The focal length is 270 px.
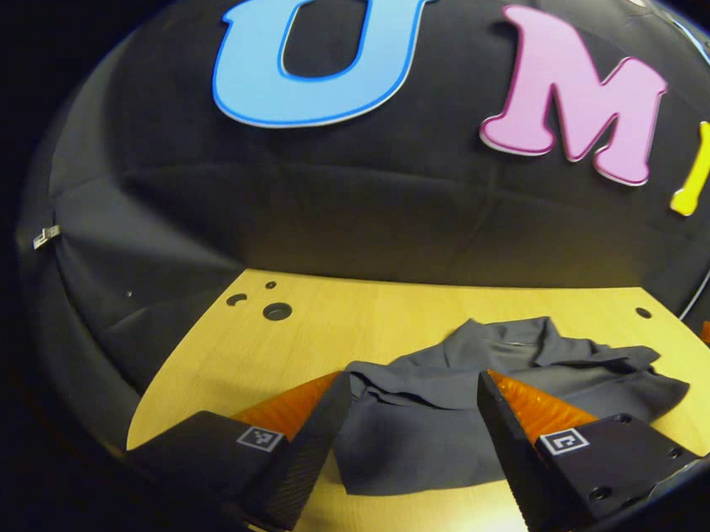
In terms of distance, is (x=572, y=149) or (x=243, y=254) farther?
(x=243, y=254)

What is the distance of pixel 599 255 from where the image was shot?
38.4 centimetres

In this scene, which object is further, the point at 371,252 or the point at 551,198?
the point at 371,252

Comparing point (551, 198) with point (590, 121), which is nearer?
point (590, 121)

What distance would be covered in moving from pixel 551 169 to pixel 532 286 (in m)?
0.30

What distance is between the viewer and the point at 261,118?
12.23 inches

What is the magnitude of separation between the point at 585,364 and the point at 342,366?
0.37m

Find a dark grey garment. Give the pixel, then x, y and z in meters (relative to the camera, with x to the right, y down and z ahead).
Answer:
(468,386), at (0.138, 0.182, 0.295)

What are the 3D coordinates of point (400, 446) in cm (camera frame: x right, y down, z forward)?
(3.3, 21.9, 22.3)

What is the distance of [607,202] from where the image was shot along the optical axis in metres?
0.30

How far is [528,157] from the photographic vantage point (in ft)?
0.97

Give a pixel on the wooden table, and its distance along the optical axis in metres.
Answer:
(350,319), 0.441 metres

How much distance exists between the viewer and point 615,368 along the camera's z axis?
23.6cm

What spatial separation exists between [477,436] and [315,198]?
0.43 m

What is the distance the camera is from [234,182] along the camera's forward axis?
0.40m

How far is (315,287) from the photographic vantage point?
1.731 feet

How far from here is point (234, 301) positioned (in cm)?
48.0

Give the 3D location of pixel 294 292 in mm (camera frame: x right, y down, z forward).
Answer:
(-119, 58, 512)

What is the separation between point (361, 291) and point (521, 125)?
42.3cm
